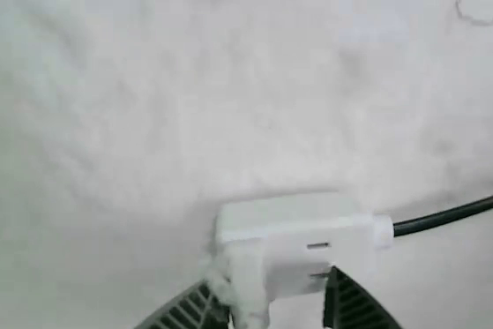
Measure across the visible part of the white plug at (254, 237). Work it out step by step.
Real span ≈ 4.0 cm
Opposite edges: (224, 205), (308, 293)
Span in pixels = √((308 − 224)² + (293 − 205)²) = 122 px
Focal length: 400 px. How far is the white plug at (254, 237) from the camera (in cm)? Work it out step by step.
Depth = focal length × real span ÷ span in pixels = 400 × 4.0 ÷ 122 = 13.1 cm
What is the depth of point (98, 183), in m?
0.13
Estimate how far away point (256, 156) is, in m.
0.13
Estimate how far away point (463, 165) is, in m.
0.13
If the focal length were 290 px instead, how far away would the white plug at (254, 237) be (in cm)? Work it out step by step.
Depth = focal length × real span ÷ span in pixels = 290 × 4.0 ÷ 122 = 9.5 cm
